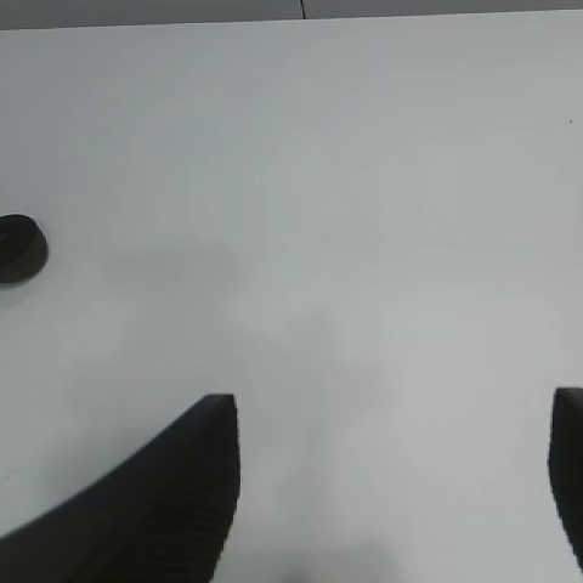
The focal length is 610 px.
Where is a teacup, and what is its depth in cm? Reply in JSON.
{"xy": [15, 249], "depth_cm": 44.1}
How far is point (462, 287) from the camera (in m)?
0.44
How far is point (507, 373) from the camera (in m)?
0.40
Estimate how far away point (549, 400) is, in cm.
39.3
